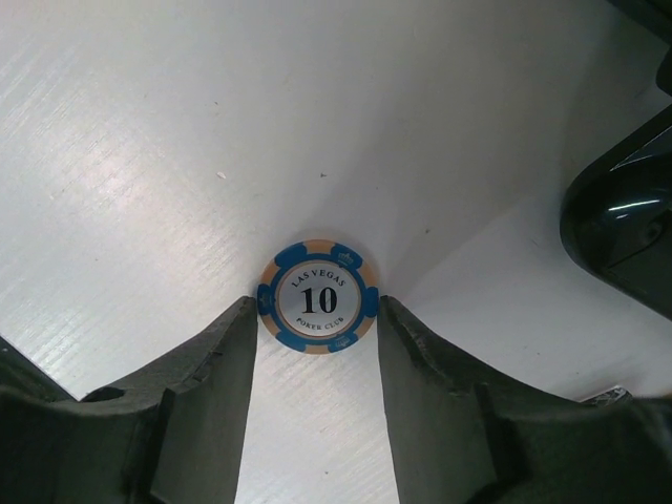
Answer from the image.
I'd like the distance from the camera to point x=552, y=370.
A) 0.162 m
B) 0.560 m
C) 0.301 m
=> A
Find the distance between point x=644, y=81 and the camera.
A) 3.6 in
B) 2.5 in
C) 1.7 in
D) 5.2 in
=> D
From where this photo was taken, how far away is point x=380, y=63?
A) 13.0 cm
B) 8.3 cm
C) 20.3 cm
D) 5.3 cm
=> A
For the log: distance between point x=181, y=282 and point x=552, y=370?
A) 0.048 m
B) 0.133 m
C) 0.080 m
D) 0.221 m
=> B
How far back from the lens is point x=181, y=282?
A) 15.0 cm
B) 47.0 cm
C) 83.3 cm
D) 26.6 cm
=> A
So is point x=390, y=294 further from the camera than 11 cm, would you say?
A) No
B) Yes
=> B
